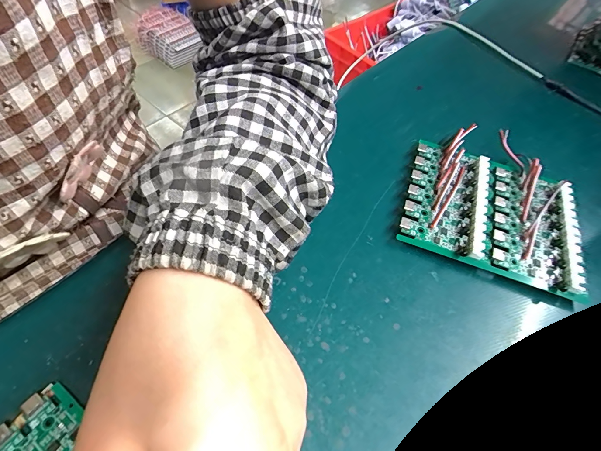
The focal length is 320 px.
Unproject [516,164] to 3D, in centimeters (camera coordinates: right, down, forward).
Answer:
(17.1, -4.8, 25.8)

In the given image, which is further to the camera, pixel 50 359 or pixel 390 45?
pixel 390 45

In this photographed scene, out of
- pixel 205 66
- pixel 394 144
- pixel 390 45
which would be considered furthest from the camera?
pixel 390 45

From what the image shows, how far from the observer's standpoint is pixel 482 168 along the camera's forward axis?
253mm

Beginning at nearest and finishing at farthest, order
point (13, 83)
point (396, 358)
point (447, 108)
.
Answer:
point (13, 83) → point (396, 358) → point (447, 108)

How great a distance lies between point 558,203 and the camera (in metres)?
0.239

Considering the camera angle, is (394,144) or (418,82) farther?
(418,82)

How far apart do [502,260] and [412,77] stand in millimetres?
207

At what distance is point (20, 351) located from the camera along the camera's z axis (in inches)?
6.64

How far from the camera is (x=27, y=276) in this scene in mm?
206

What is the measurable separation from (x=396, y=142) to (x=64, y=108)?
235 millimetres

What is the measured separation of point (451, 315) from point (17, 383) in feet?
0.806

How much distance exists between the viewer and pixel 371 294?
0.204m

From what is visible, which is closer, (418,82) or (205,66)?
(205,66)

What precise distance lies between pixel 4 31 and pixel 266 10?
134 mm

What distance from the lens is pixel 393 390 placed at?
175 mm

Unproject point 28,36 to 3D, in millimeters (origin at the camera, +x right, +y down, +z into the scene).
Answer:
(-103, -71, 121)

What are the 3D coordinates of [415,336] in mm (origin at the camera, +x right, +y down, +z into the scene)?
(69, 67, 193)

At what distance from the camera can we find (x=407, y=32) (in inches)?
40.90

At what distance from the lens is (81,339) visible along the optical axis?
17.6 cm

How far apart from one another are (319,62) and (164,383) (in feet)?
0.702

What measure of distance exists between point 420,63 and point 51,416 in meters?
0.403

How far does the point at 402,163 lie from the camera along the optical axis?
0.864 feet
